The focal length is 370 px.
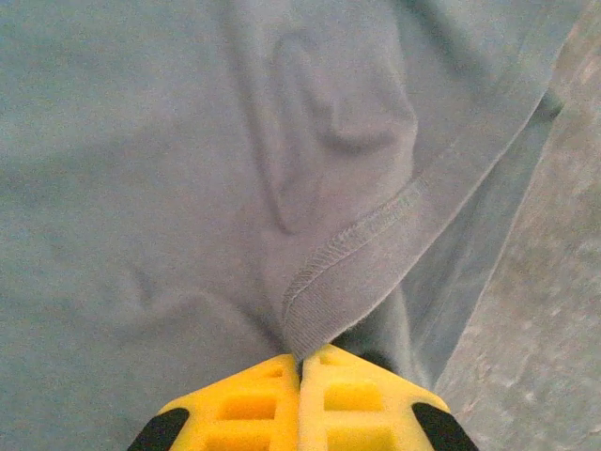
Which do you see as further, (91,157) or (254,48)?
(254,48)

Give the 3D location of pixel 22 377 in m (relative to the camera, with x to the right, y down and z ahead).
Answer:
(-0.102, 0.056, 0.137)

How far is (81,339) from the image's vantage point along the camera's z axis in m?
0.14

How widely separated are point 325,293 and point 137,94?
0.12 meters

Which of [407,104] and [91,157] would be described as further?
[407,104]

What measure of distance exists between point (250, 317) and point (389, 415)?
10.0cm

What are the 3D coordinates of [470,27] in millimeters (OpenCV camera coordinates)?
(100, -113, 208)

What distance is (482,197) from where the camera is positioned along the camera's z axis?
0.18 meters

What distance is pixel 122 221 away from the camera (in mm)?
155

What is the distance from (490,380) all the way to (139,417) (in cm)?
15.1

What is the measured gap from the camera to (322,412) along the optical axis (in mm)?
62

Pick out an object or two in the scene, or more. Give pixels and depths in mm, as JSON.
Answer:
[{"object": "hem", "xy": [362, 249], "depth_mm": 147}]

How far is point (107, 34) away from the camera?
172 millimetres

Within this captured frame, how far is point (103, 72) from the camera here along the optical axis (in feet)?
0.55

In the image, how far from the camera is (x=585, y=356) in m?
0.18

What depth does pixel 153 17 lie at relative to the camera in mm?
178

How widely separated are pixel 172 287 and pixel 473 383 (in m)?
0.14

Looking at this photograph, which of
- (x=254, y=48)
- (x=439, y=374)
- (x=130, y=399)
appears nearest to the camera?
(x=130, y=399)
